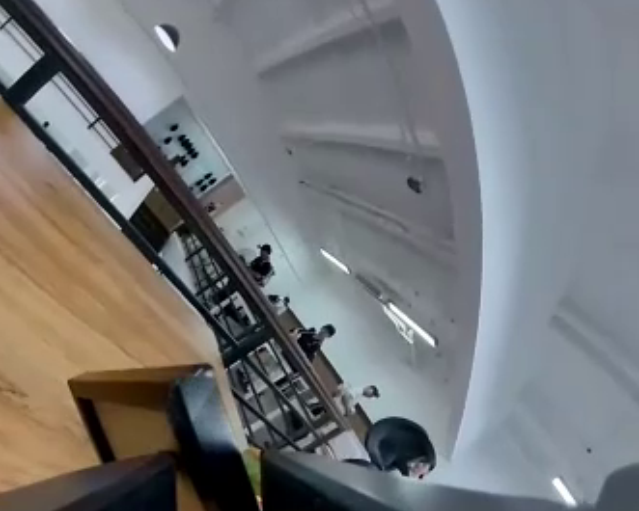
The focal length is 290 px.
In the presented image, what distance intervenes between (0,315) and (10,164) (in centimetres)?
35.4

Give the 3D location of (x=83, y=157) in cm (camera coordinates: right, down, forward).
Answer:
(-404.8, -204.7, 411.8)

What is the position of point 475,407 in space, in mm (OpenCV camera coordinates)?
(1973, 1679, 3234)

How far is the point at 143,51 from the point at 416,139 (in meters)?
4.934

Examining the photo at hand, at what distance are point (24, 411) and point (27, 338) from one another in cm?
8.9

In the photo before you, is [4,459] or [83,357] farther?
[83,357]

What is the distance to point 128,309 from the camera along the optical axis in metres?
0.458

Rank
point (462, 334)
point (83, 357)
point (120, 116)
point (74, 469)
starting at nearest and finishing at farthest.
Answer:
1. point (74, 469)
2. point (83, 357)
3. point (120, 116)
4. point (462, 334)

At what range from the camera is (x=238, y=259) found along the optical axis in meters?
1.042

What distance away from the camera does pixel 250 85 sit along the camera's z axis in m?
5.405

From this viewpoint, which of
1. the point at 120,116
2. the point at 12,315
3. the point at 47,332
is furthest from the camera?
the point at 120,116

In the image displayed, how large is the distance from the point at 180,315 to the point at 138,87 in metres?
5.918

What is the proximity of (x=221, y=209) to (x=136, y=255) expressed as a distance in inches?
219.26

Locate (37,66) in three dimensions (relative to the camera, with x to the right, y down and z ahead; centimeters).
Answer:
(-69.4, -58.7, 50.5)

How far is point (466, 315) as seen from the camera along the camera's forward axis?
2.226 metres

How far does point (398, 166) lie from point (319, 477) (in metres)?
4.441

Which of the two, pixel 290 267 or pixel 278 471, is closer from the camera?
pixel 278 471

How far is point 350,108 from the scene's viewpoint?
4.219 metres

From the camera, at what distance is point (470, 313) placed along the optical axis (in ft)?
7.108

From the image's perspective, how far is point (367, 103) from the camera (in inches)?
152.46

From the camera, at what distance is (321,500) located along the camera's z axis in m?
0.061

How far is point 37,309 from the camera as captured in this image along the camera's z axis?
0.745ft

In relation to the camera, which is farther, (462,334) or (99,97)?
(462,334)
